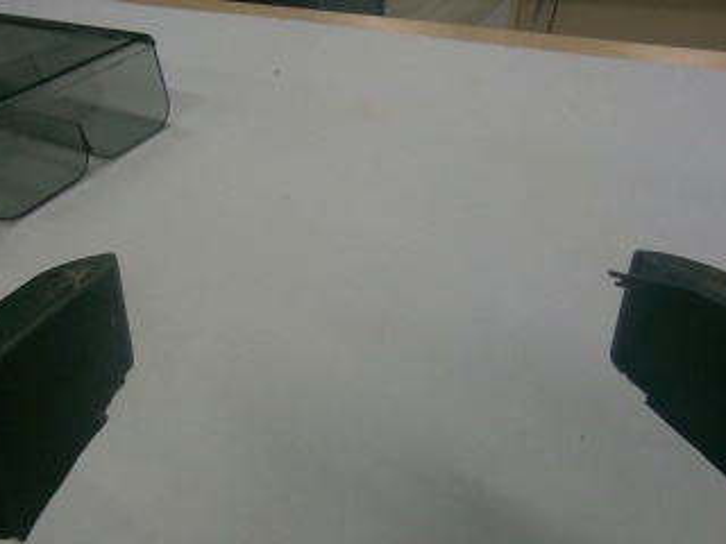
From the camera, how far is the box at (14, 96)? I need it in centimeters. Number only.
20.5
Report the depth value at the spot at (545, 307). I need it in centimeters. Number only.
17.2
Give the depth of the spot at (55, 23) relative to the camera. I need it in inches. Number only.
11.1
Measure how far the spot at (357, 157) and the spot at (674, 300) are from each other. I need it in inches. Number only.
7.7
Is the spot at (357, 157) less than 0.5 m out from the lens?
Yes
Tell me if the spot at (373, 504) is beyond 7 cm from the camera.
Yes
